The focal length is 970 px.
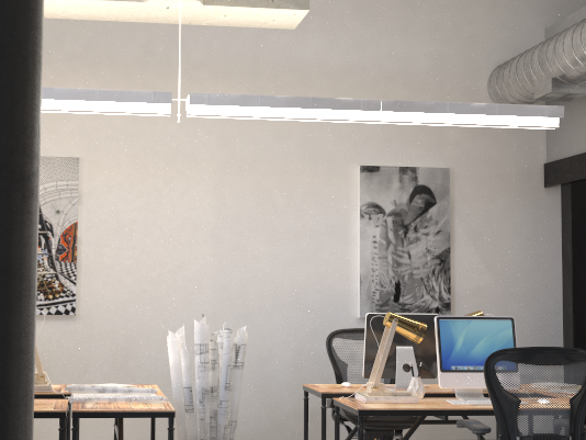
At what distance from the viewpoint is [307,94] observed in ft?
25.1

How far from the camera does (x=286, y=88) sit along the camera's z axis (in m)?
7.63

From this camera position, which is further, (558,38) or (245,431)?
(245,431)

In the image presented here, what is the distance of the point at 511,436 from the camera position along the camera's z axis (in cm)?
490

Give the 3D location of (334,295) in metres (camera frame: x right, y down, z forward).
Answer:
(0.31, 0.59, 7.59)

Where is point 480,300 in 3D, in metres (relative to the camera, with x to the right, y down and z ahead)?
(1.47, 0.63, 7.84)

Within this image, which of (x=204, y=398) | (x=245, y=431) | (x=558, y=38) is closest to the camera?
(x=204, y=398)

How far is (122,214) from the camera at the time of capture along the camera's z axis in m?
7.30

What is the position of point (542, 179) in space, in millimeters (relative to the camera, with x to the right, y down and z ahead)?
(1994, -327, 8022)

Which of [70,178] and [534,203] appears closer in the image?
[70,178]

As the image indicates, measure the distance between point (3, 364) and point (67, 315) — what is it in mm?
4457

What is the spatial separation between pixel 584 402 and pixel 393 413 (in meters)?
0.95

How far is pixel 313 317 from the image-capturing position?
755cm

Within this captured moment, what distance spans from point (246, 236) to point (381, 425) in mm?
1794

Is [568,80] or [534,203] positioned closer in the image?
[568,80]

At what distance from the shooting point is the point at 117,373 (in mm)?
7206

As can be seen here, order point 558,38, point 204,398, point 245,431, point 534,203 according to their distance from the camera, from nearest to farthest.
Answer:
point 204,398
point 558,38
point 245,431
point 534,203

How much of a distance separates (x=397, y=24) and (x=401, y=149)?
1.01 m

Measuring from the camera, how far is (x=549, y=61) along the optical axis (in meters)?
6.96

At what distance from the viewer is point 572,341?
7.59 m

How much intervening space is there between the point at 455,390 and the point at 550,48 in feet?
8.49

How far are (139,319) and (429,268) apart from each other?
2.29 m

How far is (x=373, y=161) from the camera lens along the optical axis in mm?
7738
